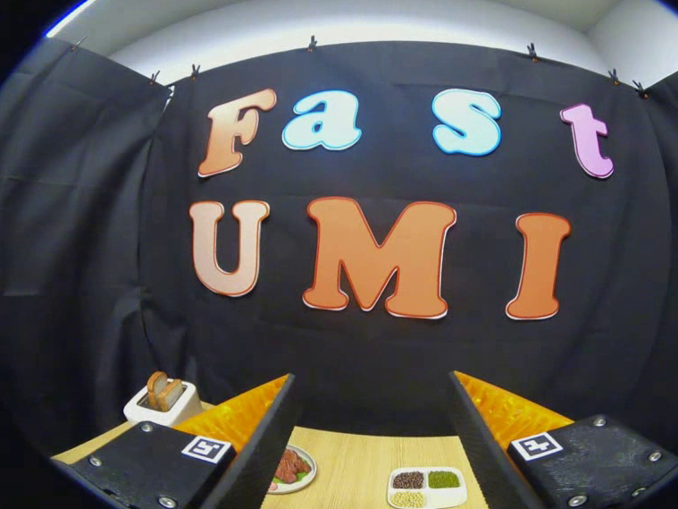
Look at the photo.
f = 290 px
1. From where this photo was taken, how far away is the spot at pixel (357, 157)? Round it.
68 cm
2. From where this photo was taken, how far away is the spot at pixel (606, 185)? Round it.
51 cm
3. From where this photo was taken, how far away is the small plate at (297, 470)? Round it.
43 cm
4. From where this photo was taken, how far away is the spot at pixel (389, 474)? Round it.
43 cm
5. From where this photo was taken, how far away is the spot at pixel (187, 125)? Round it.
84 cm
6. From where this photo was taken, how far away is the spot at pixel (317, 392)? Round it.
71 cm
